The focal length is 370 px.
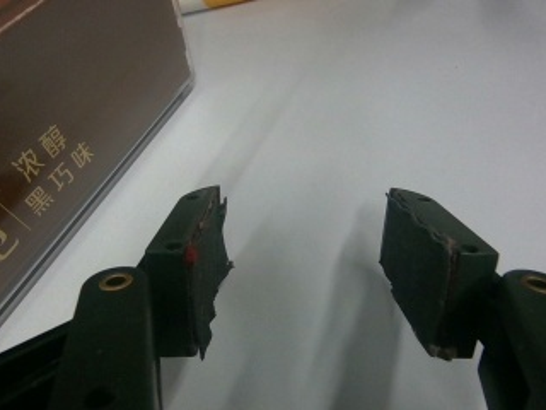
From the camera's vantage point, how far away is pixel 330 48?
170mm

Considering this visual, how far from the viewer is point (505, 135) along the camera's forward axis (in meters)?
0.141

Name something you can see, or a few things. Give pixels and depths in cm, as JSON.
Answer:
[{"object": "brown chocolate box", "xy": [11, 128], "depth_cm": 8.7}]

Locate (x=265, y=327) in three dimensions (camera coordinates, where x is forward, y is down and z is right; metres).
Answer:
(0.105, 0.034, -0.002)

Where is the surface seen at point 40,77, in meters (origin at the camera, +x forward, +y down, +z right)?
(0.089, -0.031, -0.057)

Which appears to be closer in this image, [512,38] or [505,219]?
[505,219]

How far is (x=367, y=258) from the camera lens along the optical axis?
4.53 inches

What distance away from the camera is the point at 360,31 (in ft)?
0.580

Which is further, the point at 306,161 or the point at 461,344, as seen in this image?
the point at 306,161

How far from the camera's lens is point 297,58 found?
0.166 meters

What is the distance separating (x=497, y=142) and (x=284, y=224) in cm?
8.8

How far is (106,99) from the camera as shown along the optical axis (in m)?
0.110

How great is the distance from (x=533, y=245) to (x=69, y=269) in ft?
0.479

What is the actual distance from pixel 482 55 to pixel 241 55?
0.108 meters

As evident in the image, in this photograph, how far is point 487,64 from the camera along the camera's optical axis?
16.3cm

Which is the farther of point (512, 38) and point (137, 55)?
point (512, 38)

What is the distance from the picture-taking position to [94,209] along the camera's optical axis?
0.411 ft

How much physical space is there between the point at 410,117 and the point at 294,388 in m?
0.108
